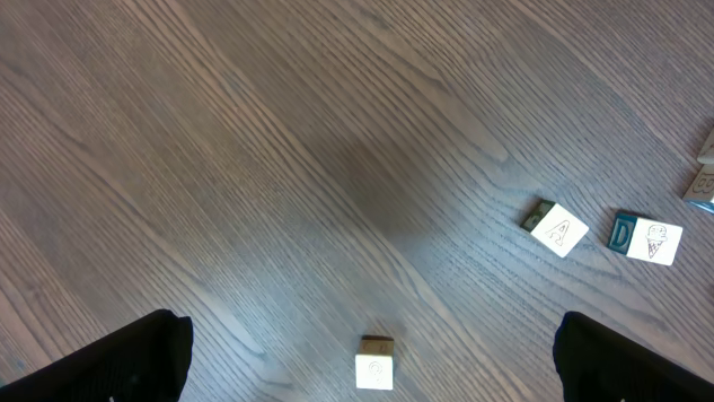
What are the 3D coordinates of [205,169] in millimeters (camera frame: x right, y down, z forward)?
(-142, -29, 344)

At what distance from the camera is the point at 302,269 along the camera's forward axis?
13.26 inches

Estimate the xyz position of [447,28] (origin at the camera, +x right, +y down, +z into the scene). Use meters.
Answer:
(0.075, -0.142, 0.302)

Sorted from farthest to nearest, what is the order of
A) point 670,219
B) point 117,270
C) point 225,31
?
point 117,270 > point 225,31 > point 670,219

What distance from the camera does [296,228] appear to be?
0.334m

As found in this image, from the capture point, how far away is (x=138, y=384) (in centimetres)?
7.9

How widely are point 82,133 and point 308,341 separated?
301 millimetres

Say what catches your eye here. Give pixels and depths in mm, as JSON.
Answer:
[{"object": "small pale cube", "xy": [375, 363], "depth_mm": 302}]

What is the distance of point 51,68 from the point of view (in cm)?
36.1

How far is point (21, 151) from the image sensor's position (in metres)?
0.374

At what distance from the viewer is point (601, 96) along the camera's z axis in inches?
11.37

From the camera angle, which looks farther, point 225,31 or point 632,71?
point 225,31

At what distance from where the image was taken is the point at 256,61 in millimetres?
328

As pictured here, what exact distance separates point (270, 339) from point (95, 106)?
0.283 metres

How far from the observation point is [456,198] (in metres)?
0.311

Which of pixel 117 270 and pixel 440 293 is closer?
pixel 440 293

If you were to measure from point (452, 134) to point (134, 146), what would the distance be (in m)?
0.299

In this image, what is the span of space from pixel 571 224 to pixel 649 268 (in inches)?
3.48
